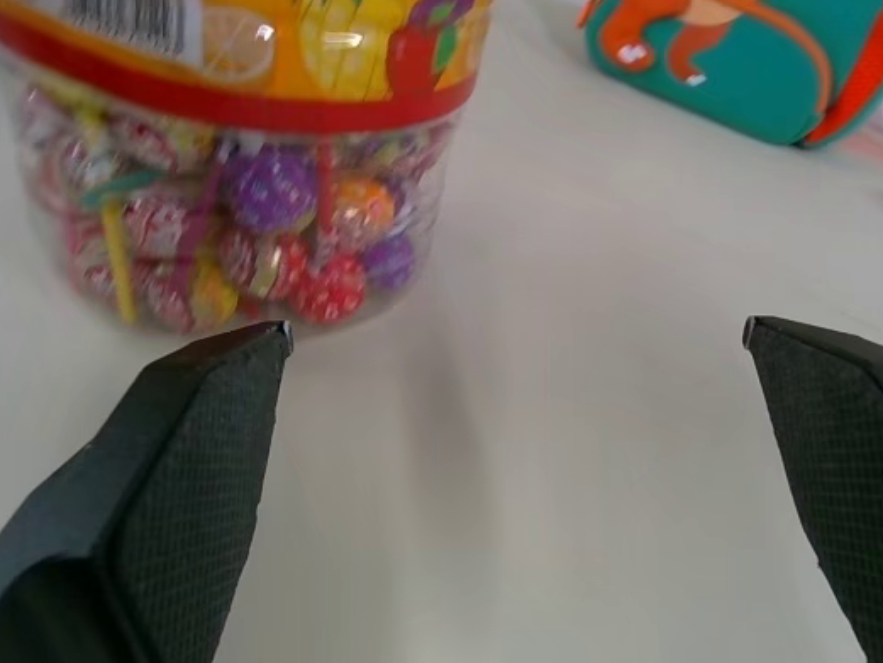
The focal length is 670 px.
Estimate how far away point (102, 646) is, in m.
0.058
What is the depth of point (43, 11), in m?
0.142
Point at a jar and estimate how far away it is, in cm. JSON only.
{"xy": [238, 104], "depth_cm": 15.6}
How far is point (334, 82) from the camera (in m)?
0.161
